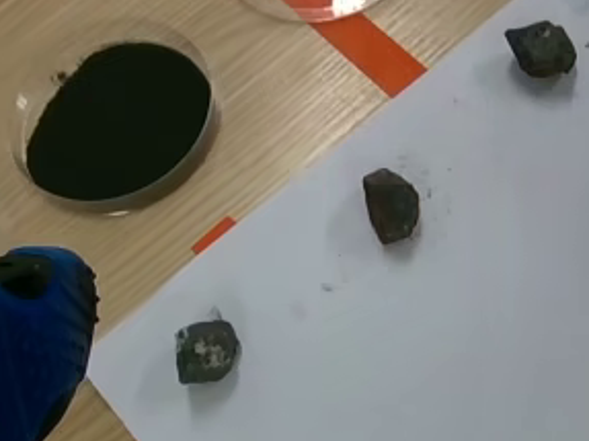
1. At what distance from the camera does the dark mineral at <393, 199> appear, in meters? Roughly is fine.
That's 0.29 m.
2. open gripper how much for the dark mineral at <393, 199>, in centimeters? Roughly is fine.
2 cm wide.
